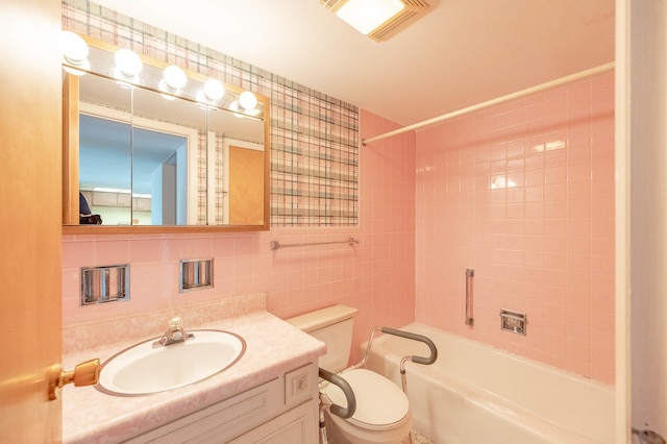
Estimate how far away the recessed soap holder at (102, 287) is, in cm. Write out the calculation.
Endpoints: (80, 284), (129, 284)
Real size ≈ 19.6 cm
Apparent size = 129 - 80 = 49 px
Focal length ≈ 260 px
Depth = focal length × real size / apparent size = 260 × 19.6 / 49 = 104.0 cm
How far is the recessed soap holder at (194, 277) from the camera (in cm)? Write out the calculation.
Endpoints: (179, 275), (213, 275)
Real size ≈ 16.7 cm
Apparent size = 213 - 179 = 34 px
Depth = focal length × real size / apparent size = 260 × 16.7 / 34 = 127.7 cm
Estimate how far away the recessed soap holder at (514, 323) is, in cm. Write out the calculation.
Endpoints: (500, 321), (527, 321)
Real size ≈ 19.3 cm
Apparent size = 527 - 500 = 27 px
Depth = focal length × real size / apparent size = 260 × 19.3 / 27 = 185.9 cm
